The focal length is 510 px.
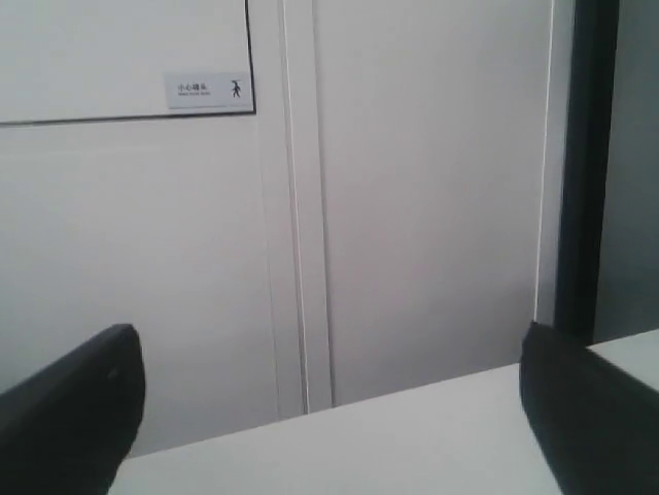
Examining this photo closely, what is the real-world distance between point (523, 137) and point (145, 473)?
3.258 ft

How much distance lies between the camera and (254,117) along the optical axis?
0.957 m

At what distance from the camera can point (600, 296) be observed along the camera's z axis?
1.258 m

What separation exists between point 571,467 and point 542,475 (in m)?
0.508

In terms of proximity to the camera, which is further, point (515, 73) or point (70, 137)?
point (515, 73)

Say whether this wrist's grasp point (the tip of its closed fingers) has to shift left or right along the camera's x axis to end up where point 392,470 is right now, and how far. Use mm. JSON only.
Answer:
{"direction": "right", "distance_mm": 68}

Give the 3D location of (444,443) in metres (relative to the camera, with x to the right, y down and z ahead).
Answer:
(0.133, 0.249, 0.582)

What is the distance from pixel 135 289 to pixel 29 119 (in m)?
0.338

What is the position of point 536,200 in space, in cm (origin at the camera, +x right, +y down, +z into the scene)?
(49.7, -5.7, 121.1)

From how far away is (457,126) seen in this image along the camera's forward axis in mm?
1095

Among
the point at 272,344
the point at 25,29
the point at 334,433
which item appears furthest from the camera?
the point at 272,344

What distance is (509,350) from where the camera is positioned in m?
1.300

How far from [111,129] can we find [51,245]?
0.228 m

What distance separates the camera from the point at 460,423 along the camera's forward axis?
615mm

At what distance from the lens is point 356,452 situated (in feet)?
1.889

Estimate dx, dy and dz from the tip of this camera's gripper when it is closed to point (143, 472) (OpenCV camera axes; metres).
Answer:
(-0.203, 0.240, 0.442)

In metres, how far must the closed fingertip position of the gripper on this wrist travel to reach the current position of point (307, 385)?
1.030

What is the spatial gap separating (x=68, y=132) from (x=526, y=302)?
1086mm

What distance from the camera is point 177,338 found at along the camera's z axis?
985 mm

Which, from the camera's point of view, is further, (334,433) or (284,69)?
(284,69)

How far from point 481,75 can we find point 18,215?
0.928 metres

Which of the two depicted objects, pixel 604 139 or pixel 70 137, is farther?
pixel 604 139

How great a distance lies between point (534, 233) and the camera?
1.233 metres

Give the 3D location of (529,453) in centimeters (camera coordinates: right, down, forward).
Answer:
(22.1, 24.9, 56.0)

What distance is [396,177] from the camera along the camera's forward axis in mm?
1074

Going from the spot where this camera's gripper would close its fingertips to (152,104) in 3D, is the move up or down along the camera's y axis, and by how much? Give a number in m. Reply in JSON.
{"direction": "up", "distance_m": 0.243}

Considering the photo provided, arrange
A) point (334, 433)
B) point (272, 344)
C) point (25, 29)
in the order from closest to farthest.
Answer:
point (334, 433) → point (25, 29) → point (272, 344)
